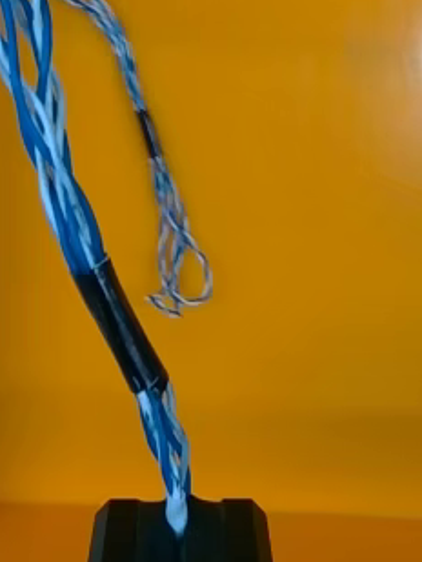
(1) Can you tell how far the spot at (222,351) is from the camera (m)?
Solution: It's roughly 0.308 m from the lens.
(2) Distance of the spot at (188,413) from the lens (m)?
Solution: Estimated at 0.313 m.
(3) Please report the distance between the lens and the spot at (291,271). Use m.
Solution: It's about 0.303 m away.
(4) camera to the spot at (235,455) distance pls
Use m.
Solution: The depth is 0.322 m.
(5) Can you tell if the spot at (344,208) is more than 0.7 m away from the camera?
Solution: No.
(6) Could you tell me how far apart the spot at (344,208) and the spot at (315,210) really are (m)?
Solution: Around 0.012 m, point to point.
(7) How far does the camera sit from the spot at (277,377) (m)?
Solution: I'd say 0.315 m.
